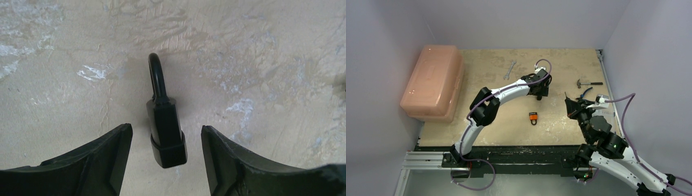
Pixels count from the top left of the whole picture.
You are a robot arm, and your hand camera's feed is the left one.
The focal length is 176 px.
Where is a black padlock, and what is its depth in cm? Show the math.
Location: (165, 126)
Edge pixels: (149, 54), (173, 166)
Size in pixels = √((173 - 149)² + (166 - 54)²) = 115 px
Physical size ≈ 8.8 cm
Distance = focal length · physical size / size in pixels = 176 · 8.8 / 115 = 13.5 cm
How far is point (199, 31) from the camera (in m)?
0.172
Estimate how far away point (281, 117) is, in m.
0.211
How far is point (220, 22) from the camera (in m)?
0.173
